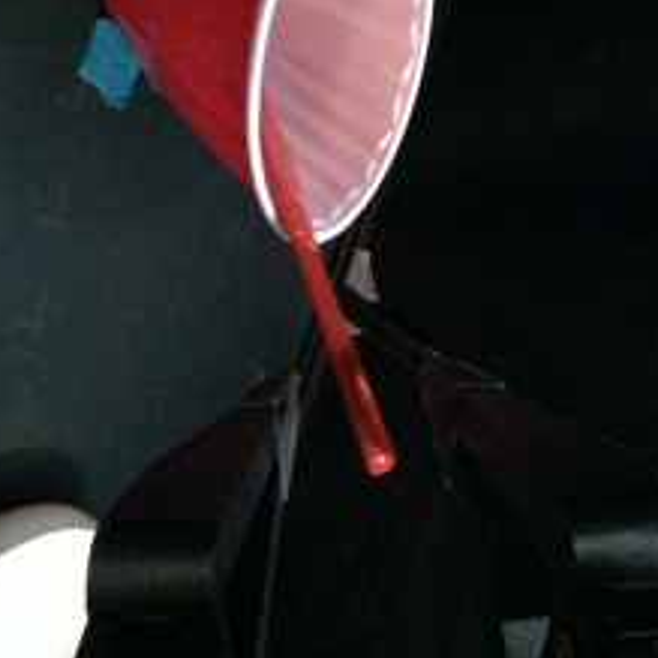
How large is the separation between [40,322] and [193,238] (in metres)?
0.094

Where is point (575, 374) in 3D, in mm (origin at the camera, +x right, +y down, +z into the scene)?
(194, 27, 367)

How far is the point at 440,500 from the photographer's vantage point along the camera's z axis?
43.2 cm

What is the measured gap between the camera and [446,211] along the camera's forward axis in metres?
0.411

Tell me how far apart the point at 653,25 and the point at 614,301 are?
0.495 feet

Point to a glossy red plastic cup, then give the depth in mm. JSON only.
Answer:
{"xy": [283, 79], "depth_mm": 215}

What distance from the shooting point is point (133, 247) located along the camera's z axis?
26.1cm

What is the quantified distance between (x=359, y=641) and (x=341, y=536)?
0.082 meters

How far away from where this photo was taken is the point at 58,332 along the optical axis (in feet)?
0.795

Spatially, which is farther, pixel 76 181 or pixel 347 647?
pixel 347 647

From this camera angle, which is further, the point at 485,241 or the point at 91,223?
the point at 485,241

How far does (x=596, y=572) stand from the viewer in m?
0.071

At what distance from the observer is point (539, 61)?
0.369 meters

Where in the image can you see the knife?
[335,319]

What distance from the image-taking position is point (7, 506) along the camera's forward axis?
0.257 meters

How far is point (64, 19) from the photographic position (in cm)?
19.0

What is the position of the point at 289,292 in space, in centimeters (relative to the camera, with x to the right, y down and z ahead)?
(-3.3, -2.3, 40.8)

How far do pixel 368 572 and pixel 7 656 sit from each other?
11.92 inches

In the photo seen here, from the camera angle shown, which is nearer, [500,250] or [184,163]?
[184,163]
